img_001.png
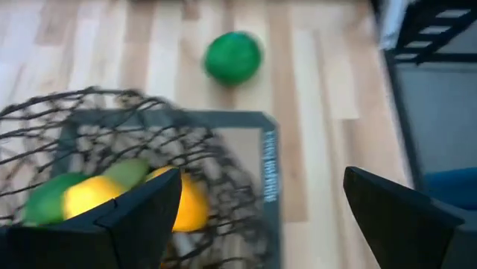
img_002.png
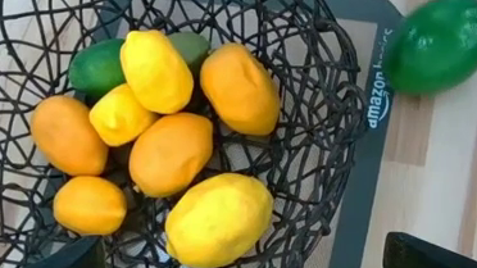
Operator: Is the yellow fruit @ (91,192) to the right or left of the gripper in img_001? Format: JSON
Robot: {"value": "left"}
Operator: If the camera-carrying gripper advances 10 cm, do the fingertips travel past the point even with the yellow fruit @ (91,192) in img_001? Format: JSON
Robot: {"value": true}
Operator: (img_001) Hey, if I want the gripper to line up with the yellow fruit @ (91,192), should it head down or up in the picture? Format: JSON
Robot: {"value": "down"}
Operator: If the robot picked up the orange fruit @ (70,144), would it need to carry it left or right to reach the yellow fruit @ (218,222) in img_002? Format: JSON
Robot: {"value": "right"}
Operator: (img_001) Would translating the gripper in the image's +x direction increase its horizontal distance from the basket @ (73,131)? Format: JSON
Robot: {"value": true}
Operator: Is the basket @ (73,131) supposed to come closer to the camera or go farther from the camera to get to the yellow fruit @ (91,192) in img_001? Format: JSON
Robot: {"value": "closer"}
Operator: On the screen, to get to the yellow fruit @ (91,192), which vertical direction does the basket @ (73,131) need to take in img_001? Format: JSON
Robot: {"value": "down"}
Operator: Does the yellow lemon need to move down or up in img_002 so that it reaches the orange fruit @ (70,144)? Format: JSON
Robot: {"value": "down"}
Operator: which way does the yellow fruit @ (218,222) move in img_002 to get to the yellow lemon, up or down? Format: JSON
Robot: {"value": "up"}
